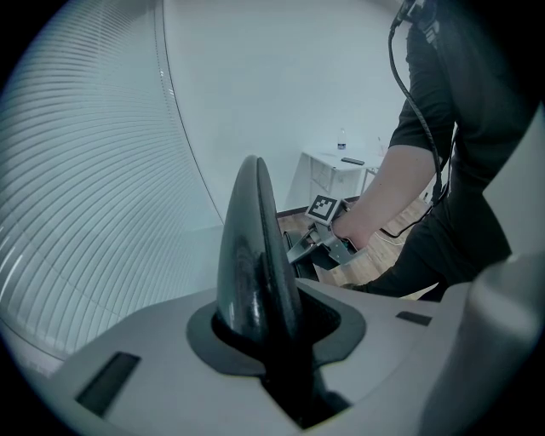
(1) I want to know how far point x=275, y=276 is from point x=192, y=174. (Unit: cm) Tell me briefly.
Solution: Close to 95.9 cm.
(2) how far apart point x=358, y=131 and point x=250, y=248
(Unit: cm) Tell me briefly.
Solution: Roughly 165.2 cm.
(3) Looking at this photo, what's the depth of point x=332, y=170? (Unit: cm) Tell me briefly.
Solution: It's roughly 81.5 cm from the lens.
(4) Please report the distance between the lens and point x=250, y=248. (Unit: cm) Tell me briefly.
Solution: About 7.6 cm.
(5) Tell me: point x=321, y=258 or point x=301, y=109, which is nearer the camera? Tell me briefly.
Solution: Point x=321, y=258 is nearer.
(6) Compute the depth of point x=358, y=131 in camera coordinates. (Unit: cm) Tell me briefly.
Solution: The camera is 107.5 cm from point x=358, y=131.
